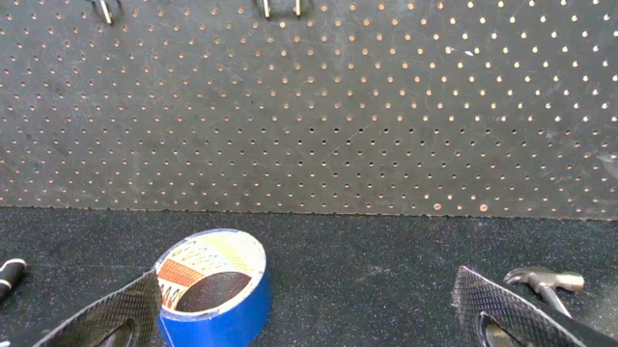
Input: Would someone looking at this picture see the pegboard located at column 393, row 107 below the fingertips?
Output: no
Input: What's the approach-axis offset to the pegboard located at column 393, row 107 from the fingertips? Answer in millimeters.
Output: approx. 234 millimetres
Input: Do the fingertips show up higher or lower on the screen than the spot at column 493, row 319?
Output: higher
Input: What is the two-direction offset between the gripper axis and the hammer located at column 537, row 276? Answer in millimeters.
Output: 193 millimetres right / 127 millimetres down
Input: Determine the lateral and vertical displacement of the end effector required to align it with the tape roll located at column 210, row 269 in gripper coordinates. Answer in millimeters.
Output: 93 millimetres left / 143 millimetres down
